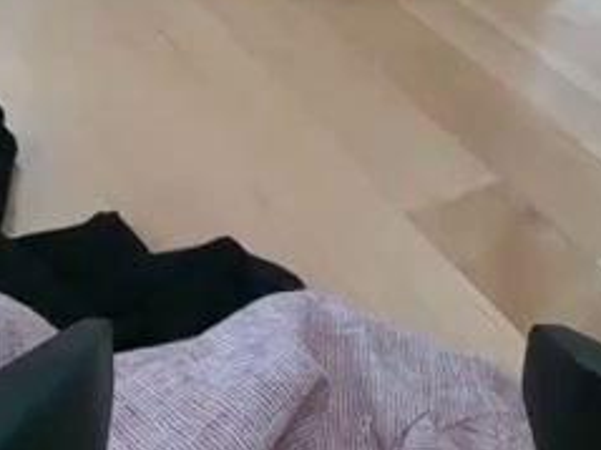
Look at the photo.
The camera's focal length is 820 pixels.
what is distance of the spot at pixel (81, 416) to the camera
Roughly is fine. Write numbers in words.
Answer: Eight centimetres
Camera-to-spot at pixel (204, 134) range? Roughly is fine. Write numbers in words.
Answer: Thirty-three centimetres
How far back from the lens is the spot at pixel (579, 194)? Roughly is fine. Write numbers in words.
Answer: Thirty-three centimetres
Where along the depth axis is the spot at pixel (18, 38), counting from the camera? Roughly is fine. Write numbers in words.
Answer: Thirty-seven centimetres
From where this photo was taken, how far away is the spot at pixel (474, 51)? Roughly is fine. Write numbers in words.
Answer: Forty centimetres
